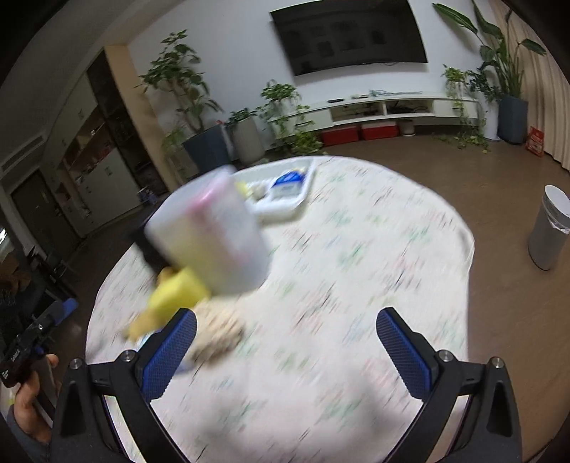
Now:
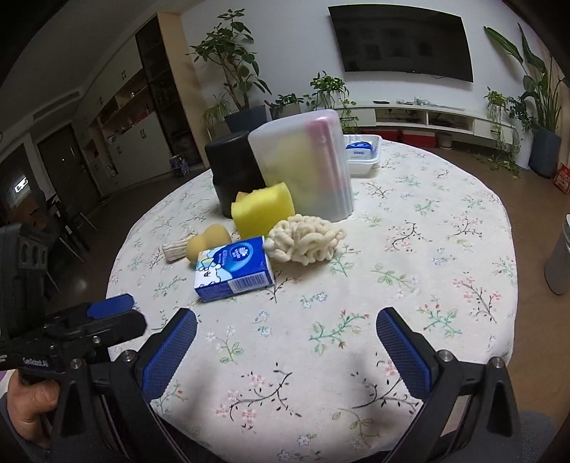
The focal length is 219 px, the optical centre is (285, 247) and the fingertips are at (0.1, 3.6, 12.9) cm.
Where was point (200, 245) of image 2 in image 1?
[136, 332]
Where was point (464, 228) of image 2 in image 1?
[397, 278]
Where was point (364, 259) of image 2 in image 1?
[268, 343]
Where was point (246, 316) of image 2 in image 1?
[174, 398]
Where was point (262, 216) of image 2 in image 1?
[170, 307]
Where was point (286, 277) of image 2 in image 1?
[202, 361]
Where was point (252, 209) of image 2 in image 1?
[161, 302]
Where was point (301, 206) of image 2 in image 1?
[212, 283]
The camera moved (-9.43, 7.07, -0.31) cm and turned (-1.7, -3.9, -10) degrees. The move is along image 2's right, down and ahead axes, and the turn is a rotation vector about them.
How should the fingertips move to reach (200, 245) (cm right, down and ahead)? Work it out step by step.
Same point in image 1: (136, 332)
Lens distortion: too large to triangulate
Depth ≈ 23.2 cm
Right of the camera ≈ -9.5 cm
Down from the camera ≈ -0.2 cm
From the fingertips = (right, down, depth) − fingertips = (-9.5, -0.2, 23.2) − (0.1, 3.6, 12.9) = (-9.6, -3.8, 10.3) cm
Between the fingers? no
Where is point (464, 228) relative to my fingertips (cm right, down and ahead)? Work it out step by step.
Same point in image 1: (397, 278)
Lens distortion: too large to triangulate
Depth ≈ 19.7 cm
Right of the camera ≈ 21.5 cm
Down from the camera ≈ -2.4 cm
From the fingertips = (right, down, depth) − fingertips = (21.5, -2.4, 19.7) − (0.1, 3.6, 12.9) = (21.4, -6.0, 6.8) cm
Between the fingers? no
